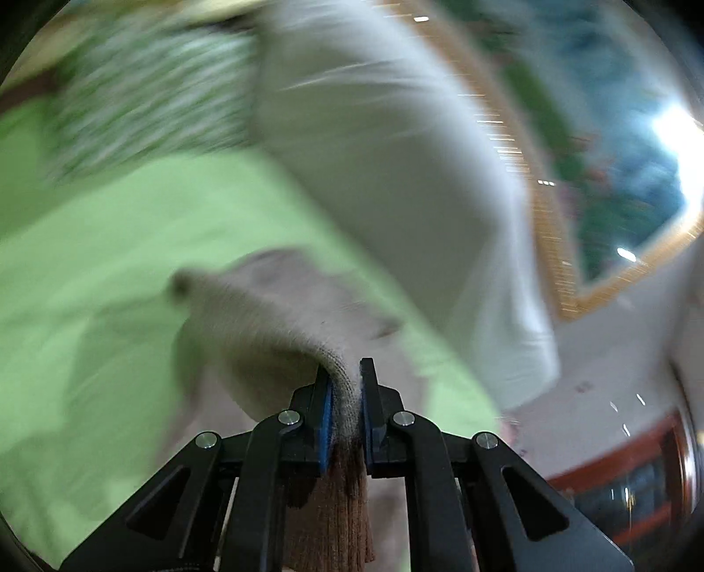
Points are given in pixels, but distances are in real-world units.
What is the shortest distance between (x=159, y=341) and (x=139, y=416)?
0.258 feet

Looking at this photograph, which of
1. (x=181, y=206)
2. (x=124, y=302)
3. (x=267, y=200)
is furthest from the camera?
(x=267, y=200)

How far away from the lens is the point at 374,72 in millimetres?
307

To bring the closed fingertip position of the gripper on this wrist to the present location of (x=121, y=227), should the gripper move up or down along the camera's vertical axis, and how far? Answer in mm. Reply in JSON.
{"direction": "up", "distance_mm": 113}

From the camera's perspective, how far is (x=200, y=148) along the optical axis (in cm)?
32.5

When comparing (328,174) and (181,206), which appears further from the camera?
(328,174)

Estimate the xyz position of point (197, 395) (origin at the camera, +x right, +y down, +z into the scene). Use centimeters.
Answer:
(-14.9, 9.7, 22.7)

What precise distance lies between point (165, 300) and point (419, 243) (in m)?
0.43

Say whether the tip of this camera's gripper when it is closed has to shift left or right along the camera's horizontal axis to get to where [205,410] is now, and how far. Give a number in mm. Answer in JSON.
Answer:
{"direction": "left", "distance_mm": 141}

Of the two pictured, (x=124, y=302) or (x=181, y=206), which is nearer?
(x=124, y=302)

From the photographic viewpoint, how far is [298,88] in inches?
13.35

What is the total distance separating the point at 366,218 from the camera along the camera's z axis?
480 millimetres

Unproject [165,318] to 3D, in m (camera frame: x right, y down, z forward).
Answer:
(-0.188, 0.022, 0.234)

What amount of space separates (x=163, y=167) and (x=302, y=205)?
0.792 ft

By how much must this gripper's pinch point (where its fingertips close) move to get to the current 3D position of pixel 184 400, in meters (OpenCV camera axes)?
(-0.159, 0.064, 0.084)

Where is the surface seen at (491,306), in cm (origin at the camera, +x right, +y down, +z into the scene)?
(37.2, 2.5, 64.6)

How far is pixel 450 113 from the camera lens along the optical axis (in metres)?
0.34

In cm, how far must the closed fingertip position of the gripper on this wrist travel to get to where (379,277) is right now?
43.4

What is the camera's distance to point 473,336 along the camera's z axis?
2.366ft

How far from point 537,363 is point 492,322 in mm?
412

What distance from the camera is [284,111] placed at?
371 millimetres

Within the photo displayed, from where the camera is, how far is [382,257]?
53.1 centimetres

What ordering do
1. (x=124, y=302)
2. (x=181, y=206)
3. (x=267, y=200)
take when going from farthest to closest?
(x=267, y=200)
(x=181, y=206)
(x=124, y=302)

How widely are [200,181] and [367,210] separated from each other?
11.26 inches

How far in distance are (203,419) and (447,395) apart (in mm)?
622

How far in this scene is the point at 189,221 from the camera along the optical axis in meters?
0.29
